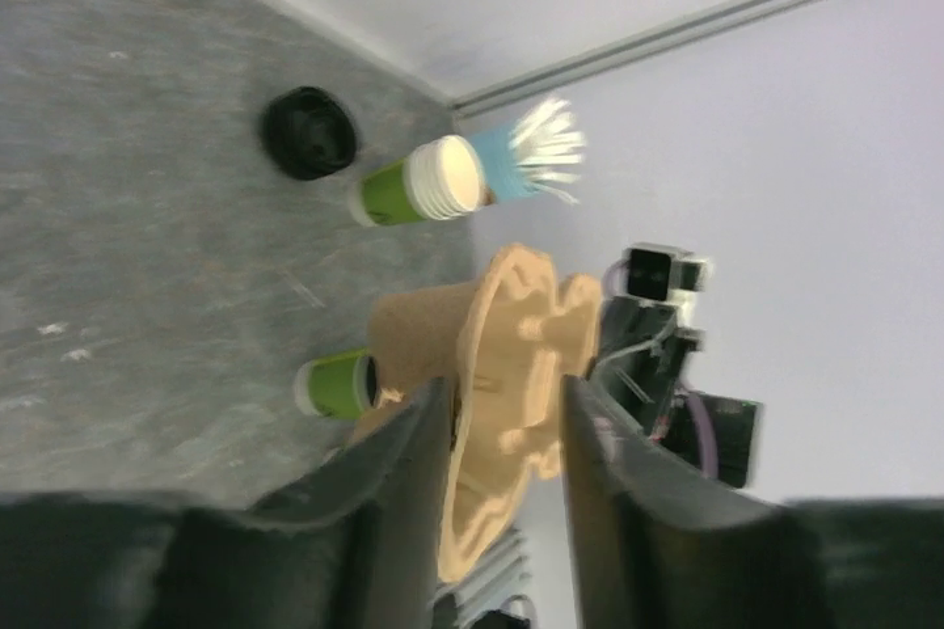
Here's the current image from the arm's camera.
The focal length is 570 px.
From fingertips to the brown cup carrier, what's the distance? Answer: 2.5 cm
